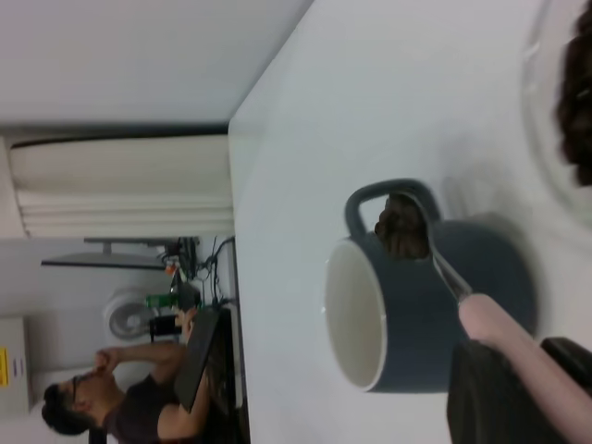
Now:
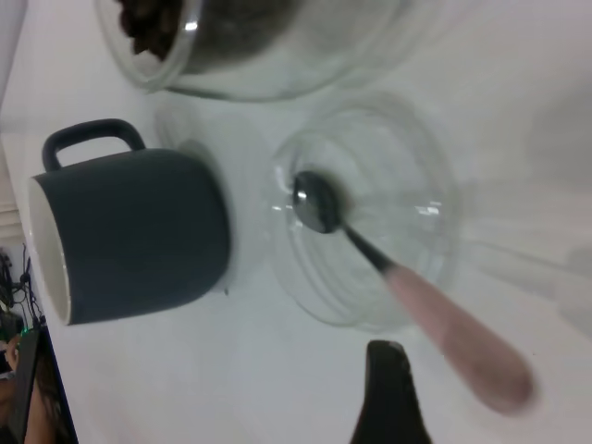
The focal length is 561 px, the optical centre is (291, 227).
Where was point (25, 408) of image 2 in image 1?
[195, 380]
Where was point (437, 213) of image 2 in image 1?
out of view
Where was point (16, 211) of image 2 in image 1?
[230, 208]
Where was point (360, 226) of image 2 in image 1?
out of view
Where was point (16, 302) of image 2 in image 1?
[198, 278]
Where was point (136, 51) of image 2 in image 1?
[581, 182]
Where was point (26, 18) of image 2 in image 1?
[290, 41]
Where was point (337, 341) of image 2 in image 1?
out of view
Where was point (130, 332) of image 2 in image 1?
hidden
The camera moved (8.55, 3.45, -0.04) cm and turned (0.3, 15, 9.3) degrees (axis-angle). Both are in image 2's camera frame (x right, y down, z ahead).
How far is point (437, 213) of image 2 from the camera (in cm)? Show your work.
Same point in image 1: out of view, so can't triangulate
Estimated depth ≈ 19.0 cm
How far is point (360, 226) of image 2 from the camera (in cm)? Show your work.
Same point in image 1: out of view, so can't triangulate
Estimated depth ≈ 22.3 cm
